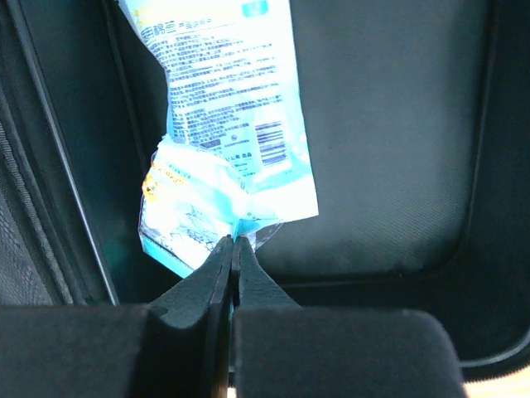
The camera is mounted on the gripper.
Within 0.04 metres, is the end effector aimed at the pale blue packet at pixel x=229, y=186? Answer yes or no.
yes
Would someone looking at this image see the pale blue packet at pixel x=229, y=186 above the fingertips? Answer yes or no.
yes
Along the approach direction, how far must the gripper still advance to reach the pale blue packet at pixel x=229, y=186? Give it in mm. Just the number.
15
